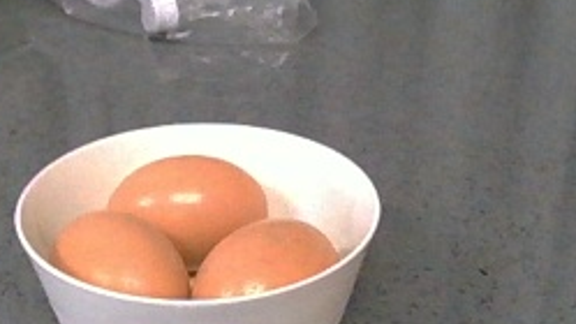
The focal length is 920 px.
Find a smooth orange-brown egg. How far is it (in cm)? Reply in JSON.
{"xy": [269, 255], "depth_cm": 28.3}
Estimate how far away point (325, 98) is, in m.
0.512
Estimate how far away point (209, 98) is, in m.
0.511
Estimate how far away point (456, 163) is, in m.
0.442
